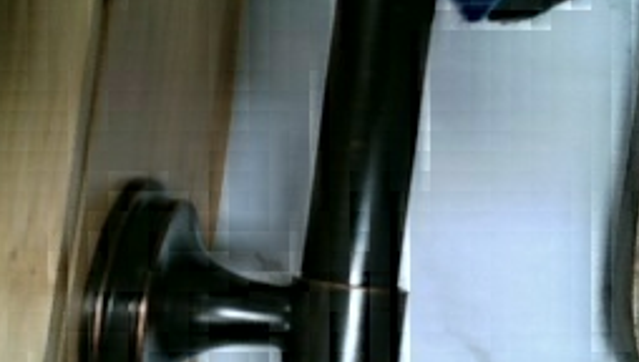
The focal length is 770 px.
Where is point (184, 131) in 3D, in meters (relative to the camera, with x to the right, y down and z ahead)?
(-0.032, -0.012, 0.187)

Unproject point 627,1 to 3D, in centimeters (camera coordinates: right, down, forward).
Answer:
(9.8, -5.7, 24.7)

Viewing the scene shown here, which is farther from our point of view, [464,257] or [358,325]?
[464,257]

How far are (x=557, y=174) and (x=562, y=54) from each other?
0.04 metres

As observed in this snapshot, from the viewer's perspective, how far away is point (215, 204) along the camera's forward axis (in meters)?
0.24

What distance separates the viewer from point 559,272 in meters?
0.24

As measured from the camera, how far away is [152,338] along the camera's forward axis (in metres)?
0.13

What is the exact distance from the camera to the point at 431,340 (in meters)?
0.25

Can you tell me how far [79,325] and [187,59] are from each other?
7.3 centimetres

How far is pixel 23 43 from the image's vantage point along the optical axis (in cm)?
12.5

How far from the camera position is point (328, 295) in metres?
0.14

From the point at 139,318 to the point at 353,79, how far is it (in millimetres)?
57

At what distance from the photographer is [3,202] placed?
12.3 centimetres

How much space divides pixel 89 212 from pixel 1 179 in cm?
1.5

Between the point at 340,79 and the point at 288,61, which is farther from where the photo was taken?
the point at 288,61

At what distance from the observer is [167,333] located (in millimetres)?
139

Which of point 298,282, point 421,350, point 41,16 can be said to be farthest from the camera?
point 421,350

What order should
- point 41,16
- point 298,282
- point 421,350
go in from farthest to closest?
point 421,350, point 298,282, point 41,16

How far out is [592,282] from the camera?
0.24m

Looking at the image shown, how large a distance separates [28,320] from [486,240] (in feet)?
0.52

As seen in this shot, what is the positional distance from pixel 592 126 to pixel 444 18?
0.06 meters

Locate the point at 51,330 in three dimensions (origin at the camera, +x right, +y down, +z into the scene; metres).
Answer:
(-0.042, 0.024, 0.123)

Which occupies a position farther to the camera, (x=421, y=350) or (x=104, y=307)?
(x=421, y=350)
